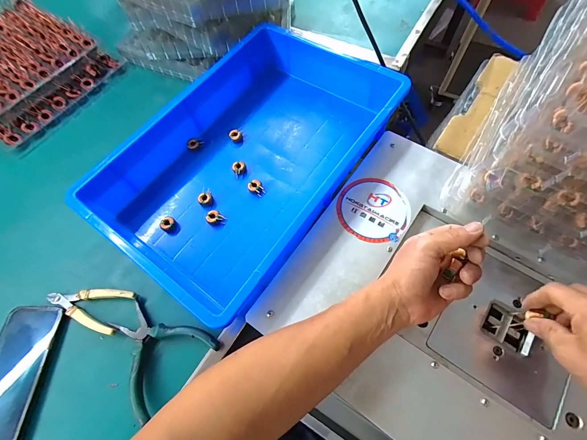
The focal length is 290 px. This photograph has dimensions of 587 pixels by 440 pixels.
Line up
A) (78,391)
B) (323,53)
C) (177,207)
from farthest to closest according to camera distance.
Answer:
1. (323,53)
2. (177,207)
3. (78,391)

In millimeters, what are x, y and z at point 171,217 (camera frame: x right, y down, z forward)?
(-181, -4, 434)

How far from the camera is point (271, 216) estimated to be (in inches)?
17.40

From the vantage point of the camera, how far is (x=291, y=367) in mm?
270

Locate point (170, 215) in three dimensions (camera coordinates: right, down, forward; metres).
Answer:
(-0.188, -0.006, 0.447)

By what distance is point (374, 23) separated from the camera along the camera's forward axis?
2.114 ft

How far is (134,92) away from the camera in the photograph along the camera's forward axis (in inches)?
26.04

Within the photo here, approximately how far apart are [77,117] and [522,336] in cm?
80.2

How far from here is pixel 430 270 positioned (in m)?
0.29

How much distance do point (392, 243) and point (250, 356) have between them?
0.717ft

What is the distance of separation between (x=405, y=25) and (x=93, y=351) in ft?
2.67

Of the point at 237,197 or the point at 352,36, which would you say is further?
the point at 352,36

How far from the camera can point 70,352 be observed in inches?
14.54

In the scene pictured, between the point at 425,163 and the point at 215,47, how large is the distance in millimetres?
427

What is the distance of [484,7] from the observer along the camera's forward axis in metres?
1.02

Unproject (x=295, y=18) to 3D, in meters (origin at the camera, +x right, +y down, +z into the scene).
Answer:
(0.006, -0.463, 0.674)

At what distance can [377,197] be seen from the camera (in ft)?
1.34

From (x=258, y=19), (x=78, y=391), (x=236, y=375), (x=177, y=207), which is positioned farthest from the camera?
(x=258, y=19)

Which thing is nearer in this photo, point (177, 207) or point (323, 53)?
point (177, 207)

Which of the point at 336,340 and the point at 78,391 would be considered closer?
the point at 336,340

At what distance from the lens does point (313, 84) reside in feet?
1.79

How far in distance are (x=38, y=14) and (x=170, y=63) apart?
0.991ft

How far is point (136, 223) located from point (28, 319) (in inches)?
6.93
